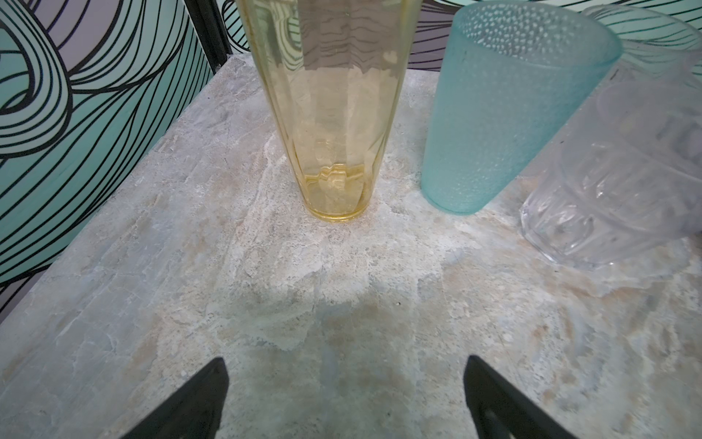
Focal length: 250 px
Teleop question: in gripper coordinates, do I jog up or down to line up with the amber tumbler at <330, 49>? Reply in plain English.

In the gripper's own frame, the vertical direction toward the amber tumbler at <330, 49> is up.

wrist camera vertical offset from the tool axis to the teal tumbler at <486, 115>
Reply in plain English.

In end-effector coordinates, the vertical delta from the gripper's pointing axis to the teal tumbler at <486, 115> is 7.8 centimetres up.

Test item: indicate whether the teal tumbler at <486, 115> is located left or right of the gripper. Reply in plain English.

To grasp the teal tumbler at <486, 115>, the jaws have to slide right.

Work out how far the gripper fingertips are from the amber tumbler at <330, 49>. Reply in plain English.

From the end effector fingertips to the amber tumbler at <330, 49> it is 11.4 centimetres.

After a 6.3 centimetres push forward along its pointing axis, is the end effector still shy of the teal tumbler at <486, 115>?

yes

